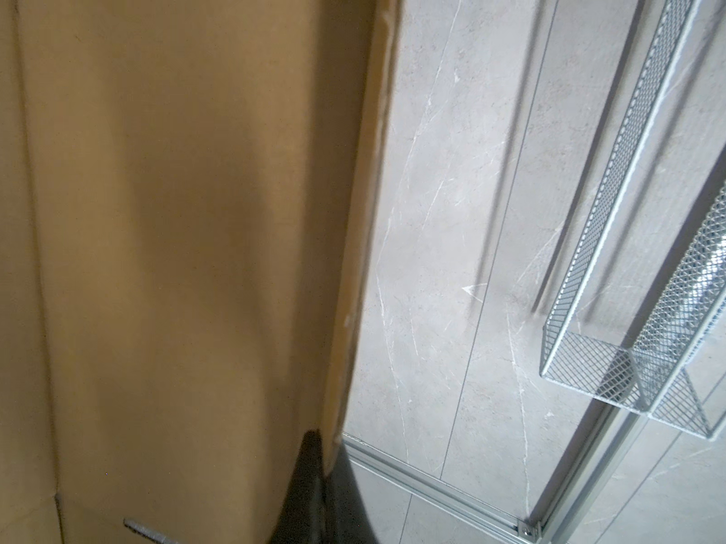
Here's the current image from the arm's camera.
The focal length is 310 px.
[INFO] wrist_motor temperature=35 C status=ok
How far is the cardboard at pixel [145, 236] from me, looking through this camera? Use mm. Roughly is fine. Answer: About 118 mm
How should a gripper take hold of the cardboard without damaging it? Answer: Pinch its edge gently, without crushing it.
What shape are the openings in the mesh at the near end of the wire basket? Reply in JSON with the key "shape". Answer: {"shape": "diamond"}
Tell me how far into the scene the point at [506, 305] sits, measured from the camera. Use mm. Roughly is fine. Answer: About 460 mm
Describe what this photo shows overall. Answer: A brown cardboard box fills the left side of the view, with dark gripper tips at its edge near the bottom. To the right is a grey, marble-like surface with pale veins and straight seams. Metal mesh baskets and a metal rail can be seen on the right.
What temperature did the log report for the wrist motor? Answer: 35 C
